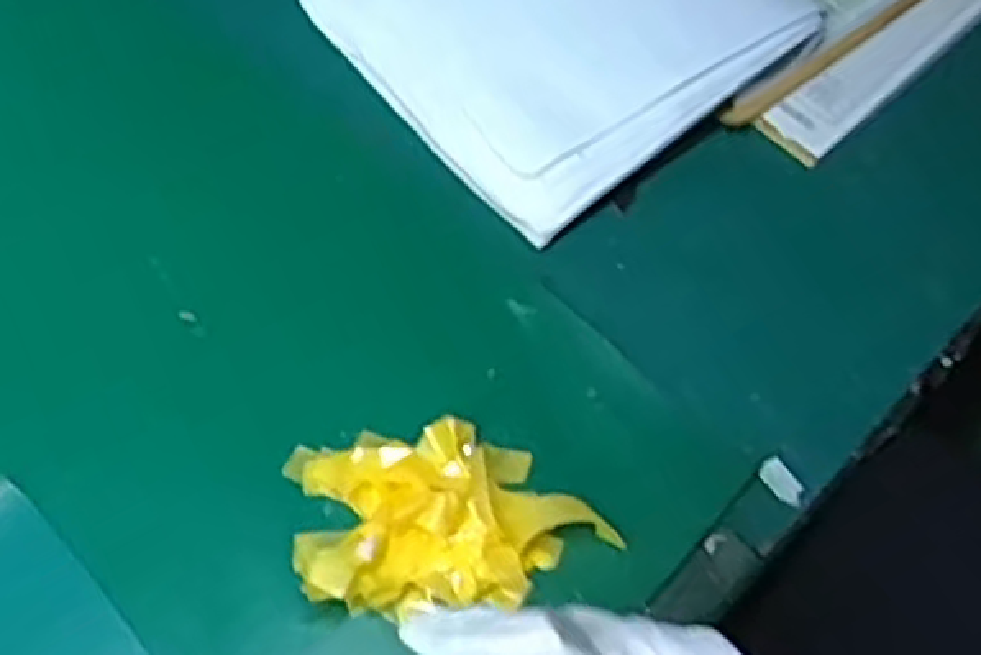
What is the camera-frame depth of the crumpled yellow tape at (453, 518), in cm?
45.9
